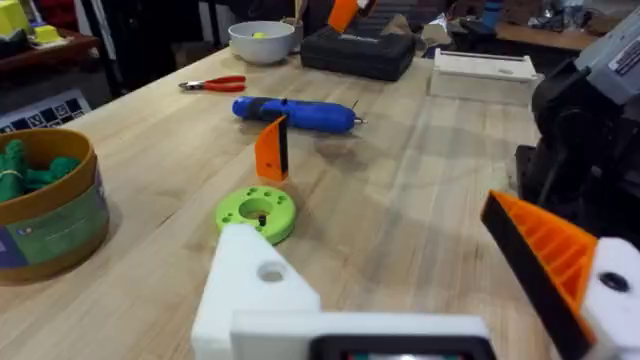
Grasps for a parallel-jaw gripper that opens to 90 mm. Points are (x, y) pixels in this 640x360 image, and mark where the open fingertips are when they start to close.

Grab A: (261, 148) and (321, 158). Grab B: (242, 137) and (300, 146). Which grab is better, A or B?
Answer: B

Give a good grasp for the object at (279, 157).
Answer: [[251, 147], [295, 134]]

